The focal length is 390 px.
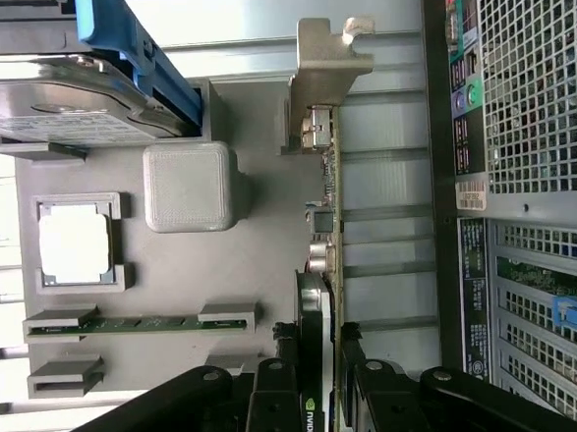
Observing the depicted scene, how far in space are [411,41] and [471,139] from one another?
0.086 m

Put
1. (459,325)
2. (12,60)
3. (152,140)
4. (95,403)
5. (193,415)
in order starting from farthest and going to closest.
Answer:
(95,403) > (459,325) > (152,140) > (12,60) > (193,415)

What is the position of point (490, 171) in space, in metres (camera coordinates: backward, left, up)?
(-0.210, -0.111, 0.025)

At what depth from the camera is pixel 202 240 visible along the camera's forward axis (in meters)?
0.267

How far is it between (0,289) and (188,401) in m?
0.258

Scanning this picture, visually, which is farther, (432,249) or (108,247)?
(432,249)

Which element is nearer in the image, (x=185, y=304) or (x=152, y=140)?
(x=152, y=140)

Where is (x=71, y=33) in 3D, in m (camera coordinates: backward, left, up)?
(-0.112, 0.063, 0.053)

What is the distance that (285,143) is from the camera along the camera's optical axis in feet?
0.738

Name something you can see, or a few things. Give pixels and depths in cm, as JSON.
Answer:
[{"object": "tray", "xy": [258, 277], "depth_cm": 26.8}, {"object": "grey block", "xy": [187, 185], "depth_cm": 12.3}, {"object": "gpu", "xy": [320, 228], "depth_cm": 15.6}]

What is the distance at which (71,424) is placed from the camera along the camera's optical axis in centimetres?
28.0

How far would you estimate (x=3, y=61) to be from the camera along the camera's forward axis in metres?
0.115

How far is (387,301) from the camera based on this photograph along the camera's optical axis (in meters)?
0.273

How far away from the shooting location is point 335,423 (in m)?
0.136

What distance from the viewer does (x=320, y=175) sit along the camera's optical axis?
26.5 cm

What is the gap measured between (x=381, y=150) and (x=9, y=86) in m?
0.211

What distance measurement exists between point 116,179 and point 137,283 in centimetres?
7.3

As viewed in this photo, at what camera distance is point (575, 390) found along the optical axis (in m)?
0.158
